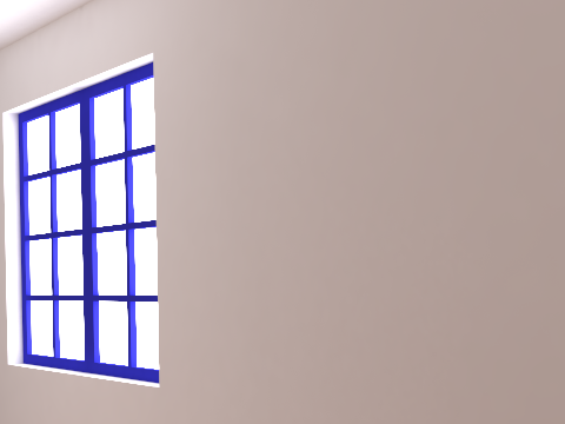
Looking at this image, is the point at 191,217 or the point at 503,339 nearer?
the point at 503,339

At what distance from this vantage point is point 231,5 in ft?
13.2

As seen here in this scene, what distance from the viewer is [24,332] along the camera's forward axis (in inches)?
229

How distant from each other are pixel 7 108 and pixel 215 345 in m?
2.43

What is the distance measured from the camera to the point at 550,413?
2.79 metres

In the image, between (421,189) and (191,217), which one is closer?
(421,189)

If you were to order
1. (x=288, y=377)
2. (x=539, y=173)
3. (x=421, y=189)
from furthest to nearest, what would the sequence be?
(x=288, y=377)
(x=421, y=189)
(x=539, y=173)

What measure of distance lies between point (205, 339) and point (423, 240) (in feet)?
4.11

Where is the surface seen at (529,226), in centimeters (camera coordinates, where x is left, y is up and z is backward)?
(-65, -4, -287)

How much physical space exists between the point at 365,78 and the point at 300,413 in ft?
3.80

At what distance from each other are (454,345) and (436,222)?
366 millimetres

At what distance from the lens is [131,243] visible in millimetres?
4842

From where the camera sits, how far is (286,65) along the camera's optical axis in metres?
3.74

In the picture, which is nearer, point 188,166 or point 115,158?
point 188,166

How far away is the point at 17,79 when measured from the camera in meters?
5.69

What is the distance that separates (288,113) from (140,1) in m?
1.22

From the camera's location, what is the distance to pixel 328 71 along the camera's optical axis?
11.6 feet

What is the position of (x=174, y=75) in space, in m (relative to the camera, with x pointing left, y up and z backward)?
(0.45, 0.56, -4.34)

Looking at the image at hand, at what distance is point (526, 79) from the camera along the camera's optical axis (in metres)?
2.89

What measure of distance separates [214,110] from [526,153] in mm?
1536

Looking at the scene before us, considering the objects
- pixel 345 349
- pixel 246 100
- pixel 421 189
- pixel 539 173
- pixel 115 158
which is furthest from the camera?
pixel 115 158

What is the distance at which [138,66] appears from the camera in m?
4.76

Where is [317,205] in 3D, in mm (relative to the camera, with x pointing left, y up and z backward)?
(-115, 20, -3578)
